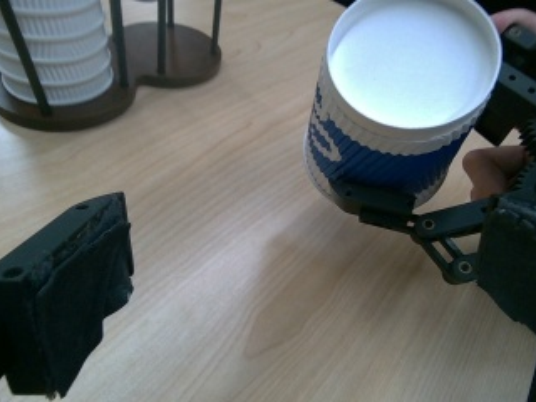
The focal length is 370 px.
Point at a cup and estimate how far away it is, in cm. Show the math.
Location: (411, 66)
Endpoints: (319, 80), (476, 116)
Apparent size = sqrt((476 - 319)**2 + (116 - 80)**2) = 161 px
Real size ~ 6.3 cm
Depth = focal length * real size / apparent size = 370 * 6.3 / 161 = 14.5 cm
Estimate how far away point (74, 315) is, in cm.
6.7
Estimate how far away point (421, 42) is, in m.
0.146
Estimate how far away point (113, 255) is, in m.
0.079
